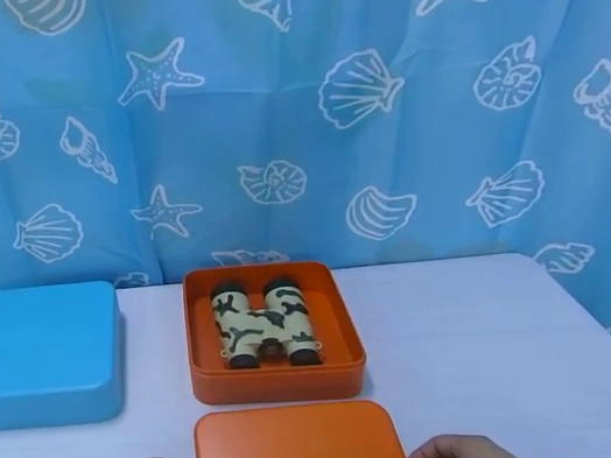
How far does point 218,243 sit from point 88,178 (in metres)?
0.207

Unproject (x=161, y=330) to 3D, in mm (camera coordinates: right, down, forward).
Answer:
(-179, 146, 728)

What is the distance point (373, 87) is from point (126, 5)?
300mm

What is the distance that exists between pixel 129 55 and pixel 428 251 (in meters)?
0.517

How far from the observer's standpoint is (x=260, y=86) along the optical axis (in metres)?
0.661

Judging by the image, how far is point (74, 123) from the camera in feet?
2.088

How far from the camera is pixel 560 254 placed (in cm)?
93.4

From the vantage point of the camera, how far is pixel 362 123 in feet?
2.393

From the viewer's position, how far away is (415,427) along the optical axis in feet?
1.995

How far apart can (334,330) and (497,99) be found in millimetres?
348

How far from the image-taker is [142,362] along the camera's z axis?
683mm

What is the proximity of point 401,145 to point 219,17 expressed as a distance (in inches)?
11.31

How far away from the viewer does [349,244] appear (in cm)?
83.9

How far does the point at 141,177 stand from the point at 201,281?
169 mm

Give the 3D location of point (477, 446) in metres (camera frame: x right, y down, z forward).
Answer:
(0.130, 0.193, 0.536)

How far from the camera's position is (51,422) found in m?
0.589

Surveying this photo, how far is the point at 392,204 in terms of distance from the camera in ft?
2.667

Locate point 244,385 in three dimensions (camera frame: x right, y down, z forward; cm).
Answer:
(-6.5, 18.6, 64.0)
